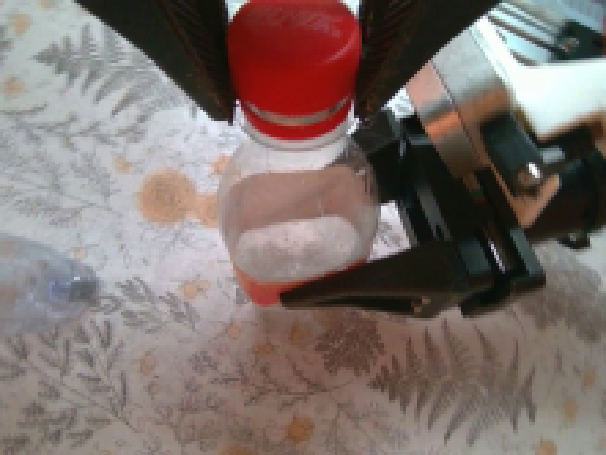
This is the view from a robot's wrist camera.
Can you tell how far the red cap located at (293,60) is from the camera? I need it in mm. 75 mm
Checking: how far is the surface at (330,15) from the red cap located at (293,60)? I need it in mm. 14 mm
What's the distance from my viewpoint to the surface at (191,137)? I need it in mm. 314 mm
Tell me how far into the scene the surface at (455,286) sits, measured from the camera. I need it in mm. 135 mm
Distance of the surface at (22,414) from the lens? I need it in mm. 258 mm
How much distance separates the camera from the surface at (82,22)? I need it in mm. 316 mm
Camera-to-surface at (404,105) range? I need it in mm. 354 mm
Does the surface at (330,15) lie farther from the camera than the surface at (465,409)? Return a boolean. false
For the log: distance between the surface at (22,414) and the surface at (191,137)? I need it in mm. 239 mm
